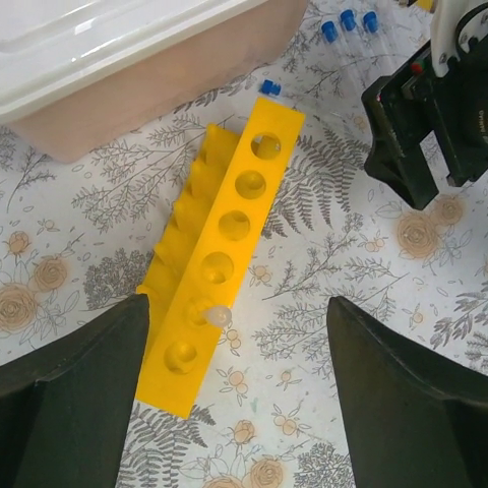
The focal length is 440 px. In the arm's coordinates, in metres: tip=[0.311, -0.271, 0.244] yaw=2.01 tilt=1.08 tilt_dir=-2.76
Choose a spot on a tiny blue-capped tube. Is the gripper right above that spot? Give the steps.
Tiny blue-capped tube: pixel (330, 33)
Where the gripper would land: (214, 325)
Error right in the picture ≈ 0.111 m
Error up in the picture ≈ 0.286 m
Picture right, in the arm's axes = (cos(yaw), sin(yaw)) = (cos(2.01), sin(2.01)) = (-0.425, 0.905)
Picture up, in the arm's axes = (-sin(yaw), cos(yaw)) = (-0.905, -0.425)
Move = error right · picture right + error up · picture up = 0.111 · (-0.425, 0.905) + 0.286 · (-0.905, -0.425) = (-0.306, -0.021) m
Target = tip + move = (0.311, -0.271) + (-0.306, -0.021) = (0.005, -0.292) m
Distance to move = √((-0.306)² + (-0.021)²) = 0.307 m
Lined up (within 0.02 m)? 0.307 ≥ 0.02, so no
